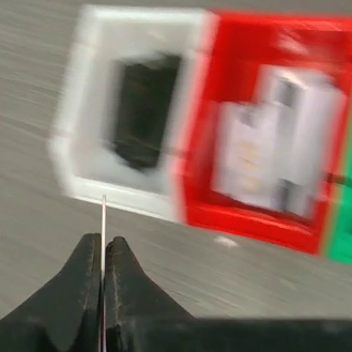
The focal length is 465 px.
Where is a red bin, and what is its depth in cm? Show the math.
Position in the image: (289, 22)
Opposite edges: (243, 235), (292, 15)
Span in pixels = √((292 − 243)² + (235 − 15)²) = 225 px
Actual span ≈ 17.7 cm
Depth = focal length × actual span / span in pixels = 465 × 17.7 / 225 = 36.6 cm
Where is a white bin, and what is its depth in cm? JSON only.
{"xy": [144, 15], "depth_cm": 40.7}
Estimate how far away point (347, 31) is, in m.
0.336
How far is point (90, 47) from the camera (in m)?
0.439
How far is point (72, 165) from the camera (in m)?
0.449
